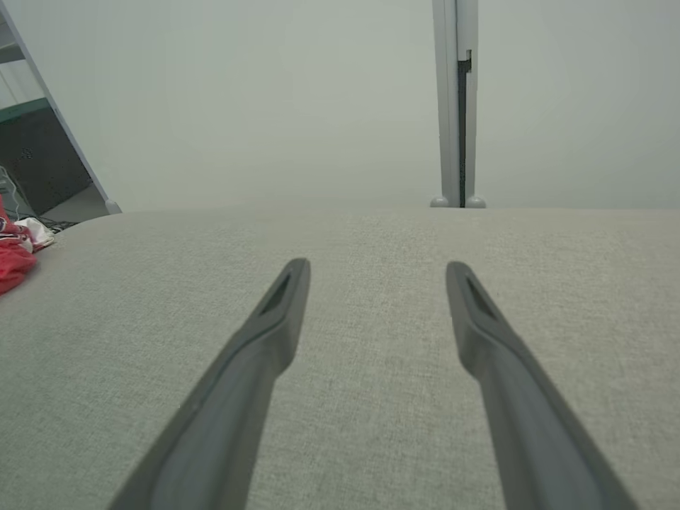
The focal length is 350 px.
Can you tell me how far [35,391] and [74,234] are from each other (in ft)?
1.210

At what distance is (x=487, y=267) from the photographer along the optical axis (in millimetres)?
274

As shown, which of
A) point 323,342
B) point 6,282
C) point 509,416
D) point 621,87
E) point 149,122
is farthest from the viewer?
point 149,122

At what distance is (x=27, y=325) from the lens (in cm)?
34.6

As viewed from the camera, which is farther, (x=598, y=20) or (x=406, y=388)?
(x=598, y=20)

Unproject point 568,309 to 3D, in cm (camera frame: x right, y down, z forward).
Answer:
(15.5, 3.7, 21.7)

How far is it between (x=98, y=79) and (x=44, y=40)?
0.156 meters

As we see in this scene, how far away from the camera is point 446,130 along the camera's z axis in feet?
1.981

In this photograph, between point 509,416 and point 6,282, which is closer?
point 509,416

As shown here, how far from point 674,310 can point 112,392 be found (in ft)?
1.252

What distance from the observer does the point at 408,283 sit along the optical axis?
0.904 ft

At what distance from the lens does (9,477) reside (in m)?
0.215

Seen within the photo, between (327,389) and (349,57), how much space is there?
1.901 ft

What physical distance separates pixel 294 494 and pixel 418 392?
0.263 feet

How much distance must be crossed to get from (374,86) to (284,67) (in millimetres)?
179

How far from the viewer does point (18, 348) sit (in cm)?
31.8

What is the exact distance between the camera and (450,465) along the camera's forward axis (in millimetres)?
160

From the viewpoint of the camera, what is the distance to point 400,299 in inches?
10.28

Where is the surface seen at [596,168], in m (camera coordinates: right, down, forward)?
(0.431, -0.147, 0.530)

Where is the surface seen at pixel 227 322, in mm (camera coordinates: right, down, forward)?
(-87, 53, 282)

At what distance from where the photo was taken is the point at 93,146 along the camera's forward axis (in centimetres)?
98.5

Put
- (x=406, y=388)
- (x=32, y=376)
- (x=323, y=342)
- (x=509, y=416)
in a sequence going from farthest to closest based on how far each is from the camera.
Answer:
(x=32, y=376) → (x=323, y=342) → (x=406, y=388) → (x=509, y=416)

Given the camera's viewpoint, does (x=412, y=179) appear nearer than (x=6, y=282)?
No
